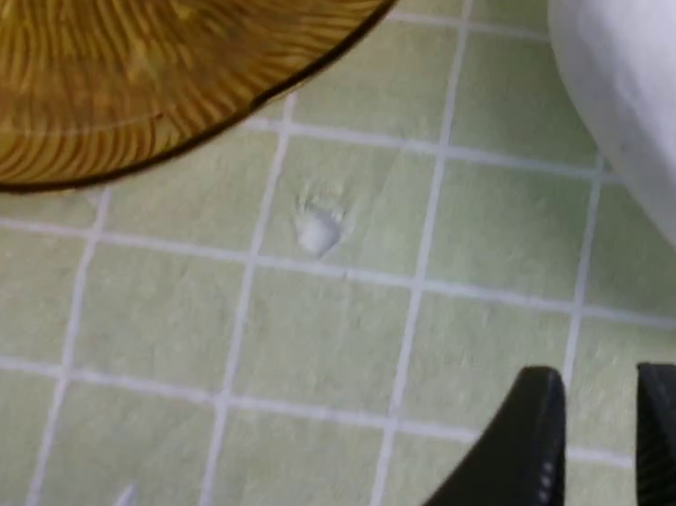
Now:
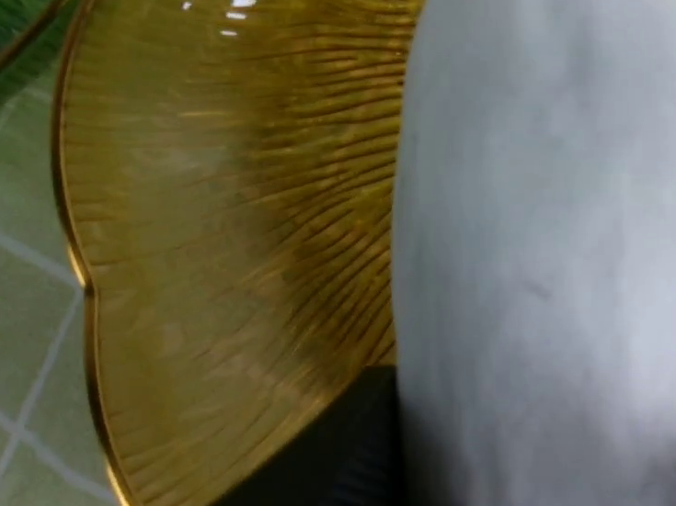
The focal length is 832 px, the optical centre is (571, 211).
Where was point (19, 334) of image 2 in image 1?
out of view
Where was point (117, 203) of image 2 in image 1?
out of view
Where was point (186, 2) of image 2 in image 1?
out of view
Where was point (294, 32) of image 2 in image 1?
out of view
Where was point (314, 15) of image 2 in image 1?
out of view
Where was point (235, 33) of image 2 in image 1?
out of view
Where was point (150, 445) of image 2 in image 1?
out of view
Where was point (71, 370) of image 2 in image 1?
out of view
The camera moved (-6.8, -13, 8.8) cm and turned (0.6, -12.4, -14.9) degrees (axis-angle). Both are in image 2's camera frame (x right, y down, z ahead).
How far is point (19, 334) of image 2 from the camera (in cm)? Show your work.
Same point in image 1: out of view, so can't triangulate
Depth by eye ≈ 22.0 cm
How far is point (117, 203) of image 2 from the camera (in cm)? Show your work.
Same point in image 1: out of view, so can't triangulate
Depth by eye ≈ 19.1 cm
